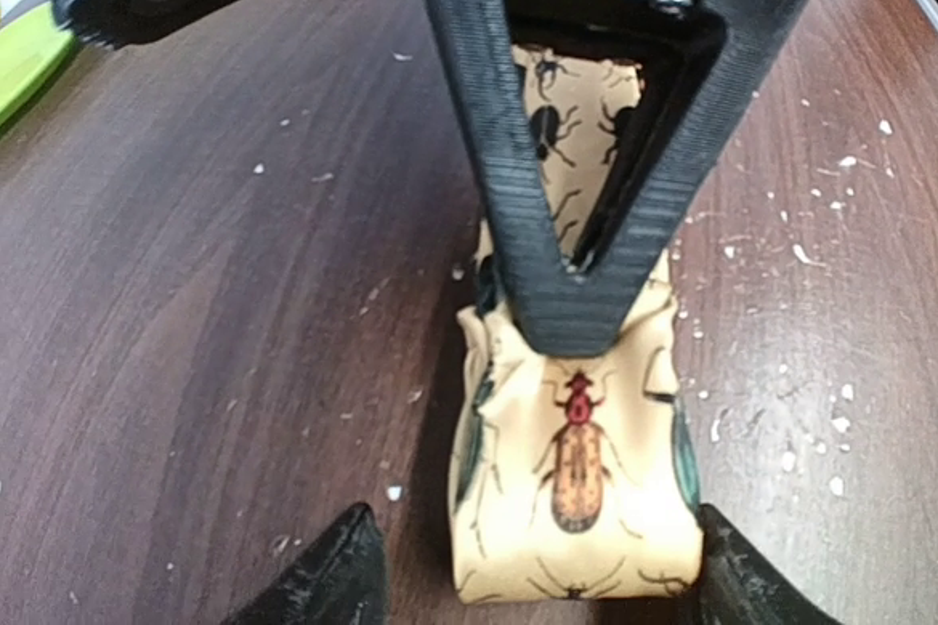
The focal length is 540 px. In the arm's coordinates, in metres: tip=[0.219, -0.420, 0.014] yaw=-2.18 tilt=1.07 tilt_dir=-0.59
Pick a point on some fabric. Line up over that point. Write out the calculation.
Fabric: at (573, 495)
Where the gripper would land: (531, 536)
Error right in the picture ≈ 0.007 m
Error up in the picture ≈ 0.004 m
Picture right, in the arm's axes = (cos(yaw), sin(yaw)) = (cos(-2.18), sin(-2.18)) = (-0.572, -0.820)
Picture up, in the arm's axes = (-sin(yaw), cos(yaw)) = (0.820, -0.572)
Move = error right × picture right + error up × picture up = 0.007 × (-0.572, -0.820) + 0.004 × (0.820, -0.572) = (-0.001, -0.008) m
New position = tip + move = (0.219, -0.420) + (-0.001, -0.008) = (0.218, -0.428) m
Distance to move = √((-0.001)² + (-0.008)²) = 0.008 m
Lined up before moving (within 0.02 m)? 0.008 < 0.02, so yes
